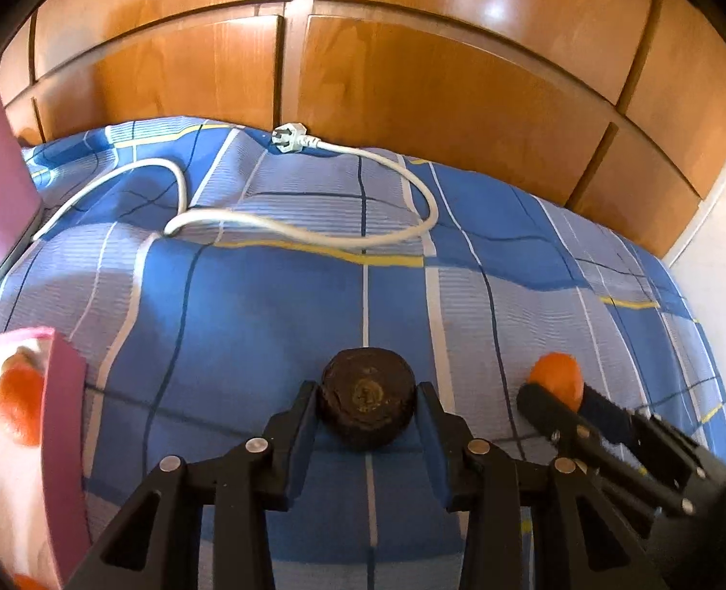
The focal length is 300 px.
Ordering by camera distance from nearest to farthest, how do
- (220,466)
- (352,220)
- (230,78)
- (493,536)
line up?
(493,536) < (220,466) < (352,220) < (230,78)

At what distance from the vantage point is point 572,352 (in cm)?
16.2

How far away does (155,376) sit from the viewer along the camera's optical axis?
0.363 ft

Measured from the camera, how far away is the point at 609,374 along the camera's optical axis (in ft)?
0.51

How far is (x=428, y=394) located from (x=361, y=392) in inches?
0.98

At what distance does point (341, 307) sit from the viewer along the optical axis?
0.15 m

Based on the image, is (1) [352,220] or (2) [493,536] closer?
(2) [493,536]

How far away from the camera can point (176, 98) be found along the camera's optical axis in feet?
0.71

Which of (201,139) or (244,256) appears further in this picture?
(201,139)

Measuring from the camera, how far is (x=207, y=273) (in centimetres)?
14.0

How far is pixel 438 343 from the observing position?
0.499 feet

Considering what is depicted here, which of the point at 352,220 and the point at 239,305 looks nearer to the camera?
the point at 239,305

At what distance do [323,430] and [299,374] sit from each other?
2.8 centimetres

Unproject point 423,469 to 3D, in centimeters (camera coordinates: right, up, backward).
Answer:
(2.6, -7.5, -11.0)

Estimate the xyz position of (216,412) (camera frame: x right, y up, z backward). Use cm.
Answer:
(-6.3, -4.9, -10.9)

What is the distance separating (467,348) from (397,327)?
41 mm

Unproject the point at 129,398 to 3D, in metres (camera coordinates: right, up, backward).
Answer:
(-0.109, -0.046, -0.100)

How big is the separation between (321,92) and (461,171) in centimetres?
16.6

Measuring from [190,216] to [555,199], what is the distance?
419 millimetres

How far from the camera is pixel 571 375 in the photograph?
120 millimetres

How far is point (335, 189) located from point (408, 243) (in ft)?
0.22

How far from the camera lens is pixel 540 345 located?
0.16m

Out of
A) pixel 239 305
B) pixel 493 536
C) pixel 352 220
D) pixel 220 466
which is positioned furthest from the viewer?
pixel 352 220
